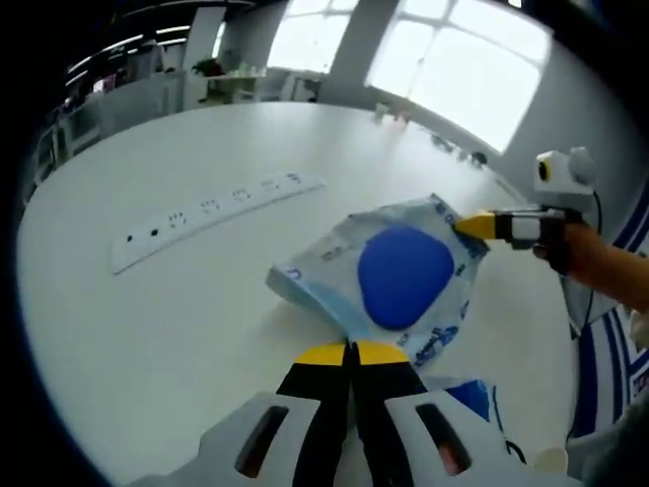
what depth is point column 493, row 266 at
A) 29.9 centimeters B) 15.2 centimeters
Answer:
A
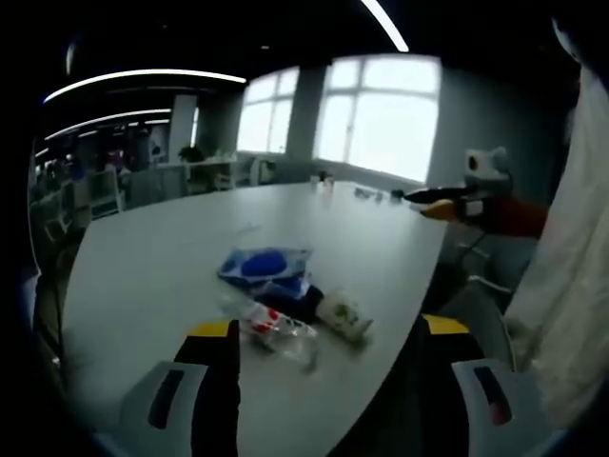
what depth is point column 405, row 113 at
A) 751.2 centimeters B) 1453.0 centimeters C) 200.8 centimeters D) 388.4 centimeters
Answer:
C
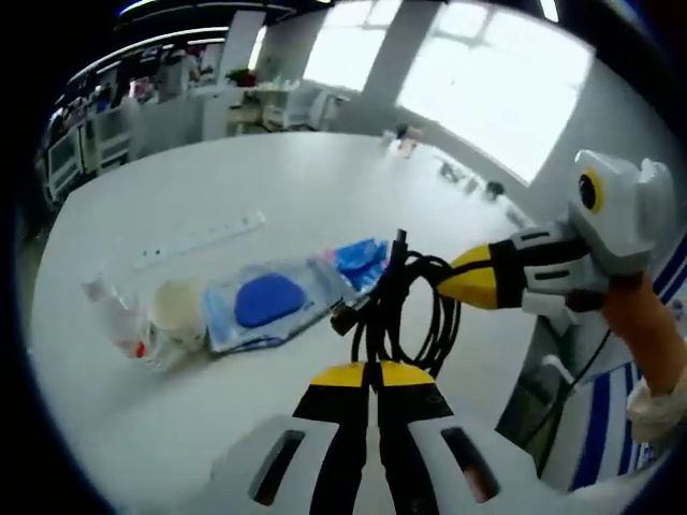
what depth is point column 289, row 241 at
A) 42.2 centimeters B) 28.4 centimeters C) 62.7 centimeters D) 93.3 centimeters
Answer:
A
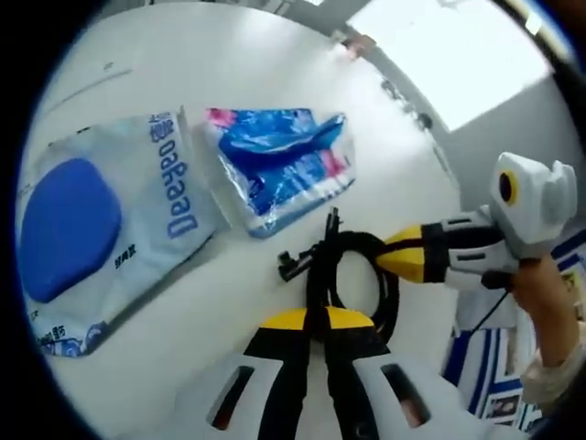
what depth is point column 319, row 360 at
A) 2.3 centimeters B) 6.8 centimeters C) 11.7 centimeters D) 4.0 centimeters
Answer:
C
